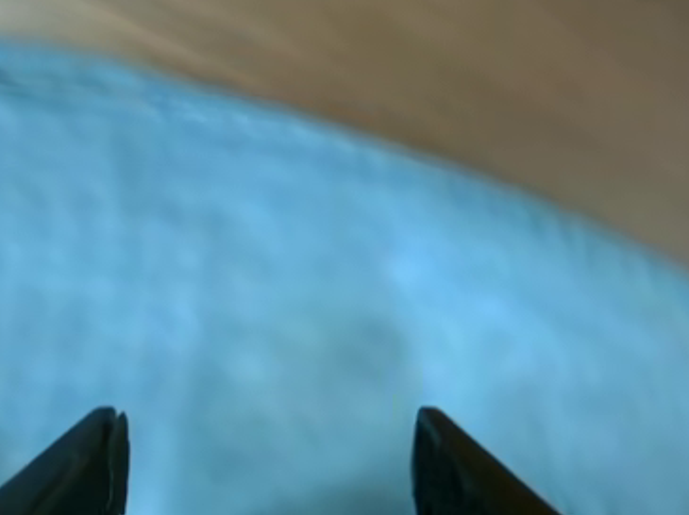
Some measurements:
1. Work out how far left or right the denim is from the claw.
11.4 cm left.
2. What's the forward offset of the denim from the fingertips along the tool axis?
16.6 cm.
